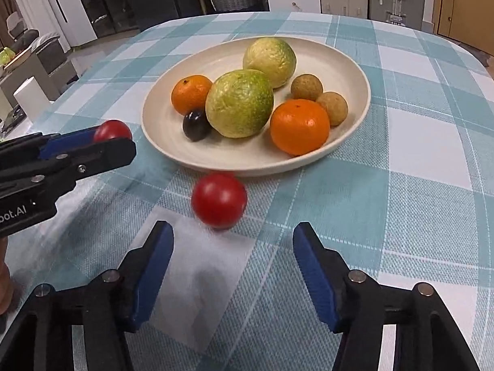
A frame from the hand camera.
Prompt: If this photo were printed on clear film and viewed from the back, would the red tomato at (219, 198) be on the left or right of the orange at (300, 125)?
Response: Right.

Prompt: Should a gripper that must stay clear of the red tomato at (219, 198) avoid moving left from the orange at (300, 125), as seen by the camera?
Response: Yes.

